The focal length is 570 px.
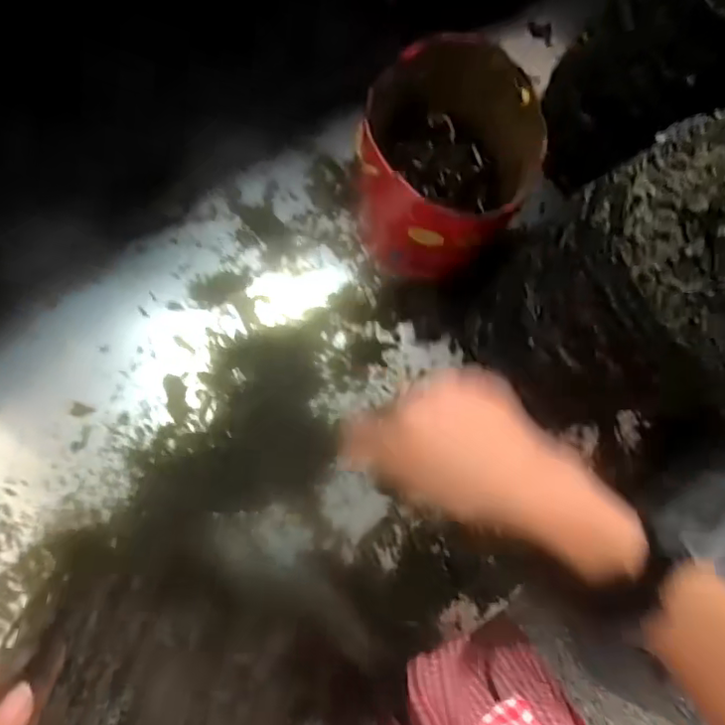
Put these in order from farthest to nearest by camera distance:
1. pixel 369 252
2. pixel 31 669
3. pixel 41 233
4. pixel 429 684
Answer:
pixel 369 252 → pixel 41 233 → pixel 429 684 → pixel 31 669

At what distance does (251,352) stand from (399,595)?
30.1cm

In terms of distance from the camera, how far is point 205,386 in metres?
0.616

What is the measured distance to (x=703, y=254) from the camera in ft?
1.226

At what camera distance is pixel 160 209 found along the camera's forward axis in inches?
24.74

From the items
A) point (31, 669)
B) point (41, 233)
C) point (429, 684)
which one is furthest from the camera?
point (41, 233)

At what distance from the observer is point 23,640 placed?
315 mm

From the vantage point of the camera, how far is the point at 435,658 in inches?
20.06

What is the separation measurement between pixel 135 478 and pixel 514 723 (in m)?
0.461

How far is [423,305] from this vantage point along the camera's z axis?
0.639m

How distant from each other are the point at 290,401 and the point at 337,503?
0.118 m

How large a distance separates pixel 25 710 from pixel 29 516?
33.2 cm

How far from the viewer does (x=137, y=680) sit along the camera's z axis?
31.1 centimetres

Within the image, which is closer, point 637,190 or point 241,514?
point 637,190

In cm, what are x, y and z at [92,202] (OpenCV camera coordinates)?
(-27.2, -16.2, 58.0)

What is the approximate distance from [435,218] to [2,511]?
0.517m

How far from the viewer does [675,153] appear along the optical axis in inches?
15.06

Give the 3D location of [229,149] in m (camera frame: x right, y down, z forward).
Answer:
(-0.149, -0.239, 0.646)

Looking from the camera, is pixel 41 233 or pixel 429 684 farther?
pixel 41 233

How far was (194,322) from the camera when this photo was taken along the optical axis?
62.8cm

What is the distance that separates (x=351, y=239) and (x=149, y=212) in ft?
0.727

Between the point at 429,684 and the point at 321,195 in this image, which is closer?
the point at 429,684

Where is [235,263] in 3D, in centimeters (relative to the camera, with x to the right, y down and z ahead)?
(-14.1, -11.0, 64.1)
